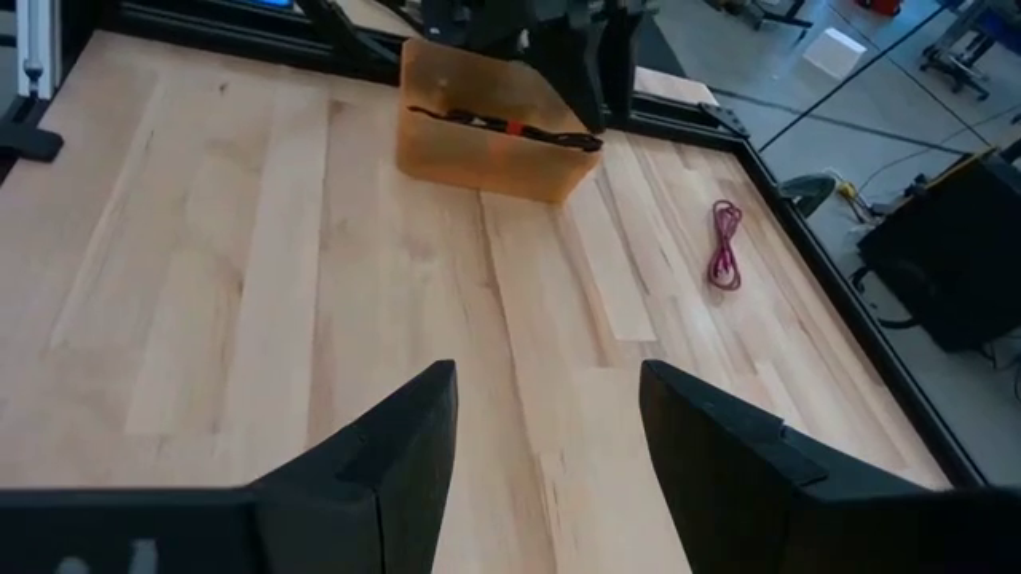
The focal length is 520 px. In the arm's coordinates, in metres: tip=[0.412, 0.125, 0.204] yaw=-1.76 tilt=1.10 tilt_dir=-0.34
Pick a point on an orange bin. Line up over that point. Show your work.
Orange bin: pixel (485, 152)
Spot straight below the gripper: below the image
Gap right in the image: about 0.018 m
Gap up in the image: about 0.323 m
Image right, in the arm's axes = (cos(yaw), sin(yaw)) = (cos(-1.76), sin(-1.76)) = (-0.188, -0.982)
Image up, in the arm's axes = (-sin(yaw), cos(yaw)) = (0.982, -0.188)
Move = gap right * image right + gap up * image up = 0.018 * (-0.188, -0.982) + 0.323 * (0.982, -0.188) = (0.314, -0.078) m
Goal = tip + move = (0.412, 0.125) + (0.314, -0.078) = (0.726, 0.047) m
Distance to move = sqrt(0.314^2 + (-0.078)^2) = 0.324 m
Lined up before the move (within 0.02 m)? 0.324 >= 0.02, so no
